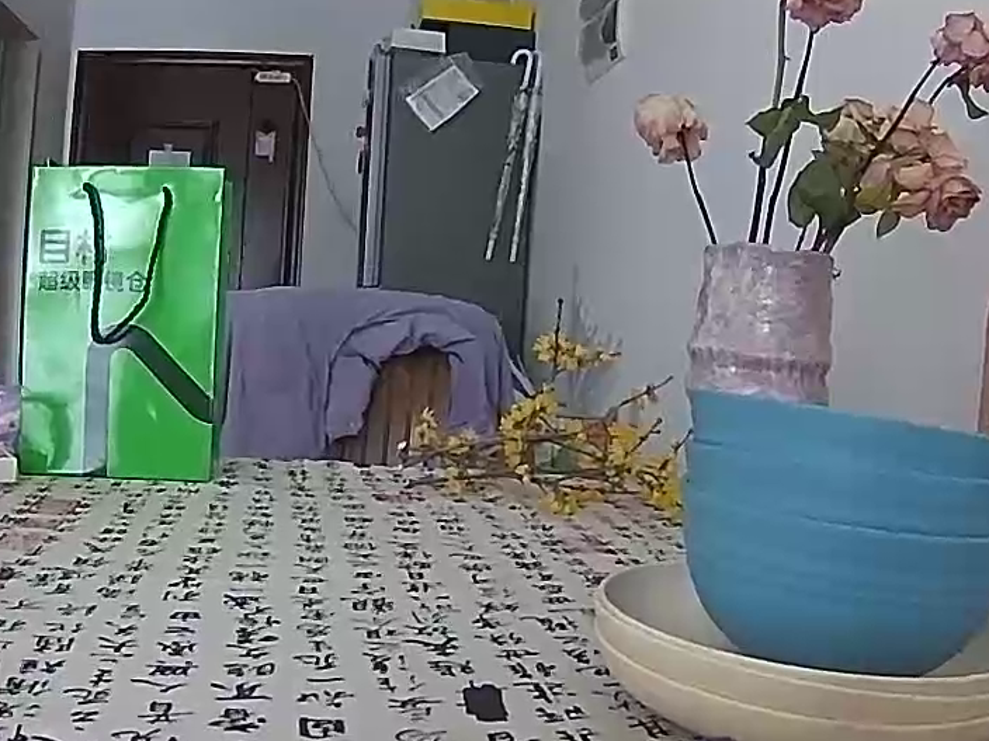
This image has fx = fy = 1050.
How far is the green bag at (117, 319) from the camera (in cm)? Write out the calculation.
Real span ≈ 17.4 cm
Edges: (23, 314), (225, 326)
Span in the image = sqrt((225 - 23)^2 + (326 - 314)^2) = 202 px
Distance = focal length * real span / span in the image = 1050 * 17.4 / 202 = 90.4 cm
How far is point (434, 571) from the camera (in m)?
0.618
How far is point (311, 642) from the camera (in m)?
0.477
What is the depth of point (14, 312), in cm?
428.4
